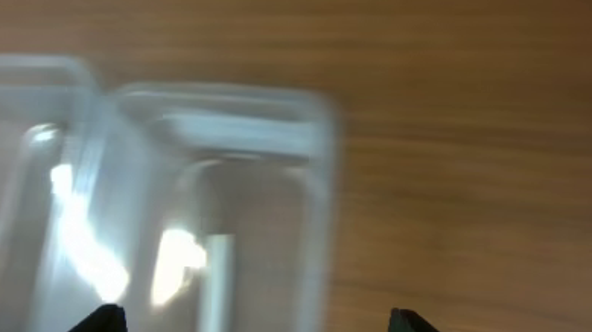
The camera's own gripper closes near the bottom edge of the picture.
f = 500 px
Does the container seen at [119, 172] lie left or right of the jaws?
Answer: Pretty sure it's left.
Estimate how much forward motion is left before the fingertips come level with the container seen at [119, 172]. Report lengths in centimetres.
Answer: About 25.8 cm, forward only.
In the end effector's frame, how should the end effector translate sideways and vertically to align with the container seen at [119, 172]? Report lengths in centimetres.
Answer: It's 10.4 cm to the left and 9.9 cm down.
